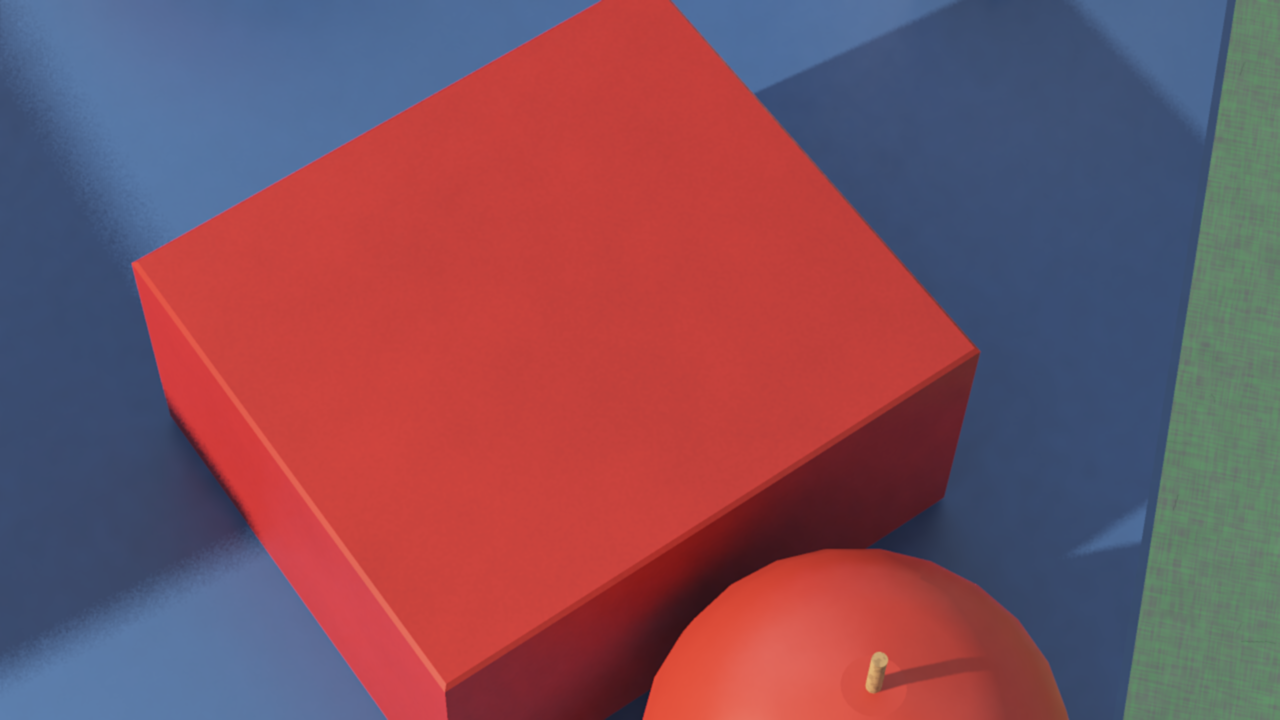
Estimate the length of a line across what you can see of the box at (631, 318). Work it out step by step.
Real span ≈ 12.2 cm
Opposite edges: (270, 555), (834, 186)
Span in the image = √((834 - 270)² + (555 - 186)²) = 674 px
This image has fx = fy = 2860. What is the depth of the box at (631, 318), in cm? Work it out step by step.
Distance from the camera = focal length × real span / span in the image = 2860 × 12.2 / 674 = 51.8 cm
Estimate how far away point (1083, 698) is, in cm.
51.7
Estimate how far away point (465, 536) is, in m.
0.468
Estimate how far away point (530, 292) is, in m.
0.491
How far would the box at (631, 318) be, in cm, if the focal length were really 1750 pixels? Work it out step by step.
Distance from the camera = focal length × real span / span in the image = 1750 × 12.2 / 674 = 31.7 cm
